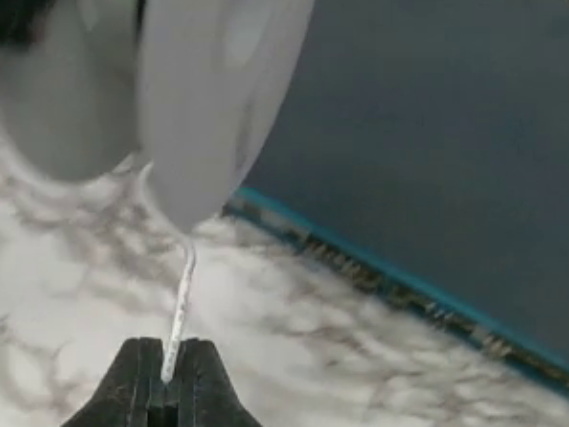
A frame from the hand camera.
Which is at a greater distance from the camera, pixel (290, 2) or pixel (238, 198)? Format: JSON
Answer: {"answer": "pixel (238, 198)"}
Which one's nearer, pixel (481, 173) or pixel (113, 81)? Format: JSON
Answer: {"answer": "pixel (113, 81)"}
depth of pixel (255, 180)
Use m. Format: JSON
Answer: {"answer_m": 0.537}
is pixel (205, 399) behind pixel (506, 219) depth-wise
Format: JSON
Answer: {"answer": false}
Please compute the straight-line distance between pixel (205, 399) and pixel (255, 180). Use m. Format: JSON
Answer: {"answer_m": 0.434}
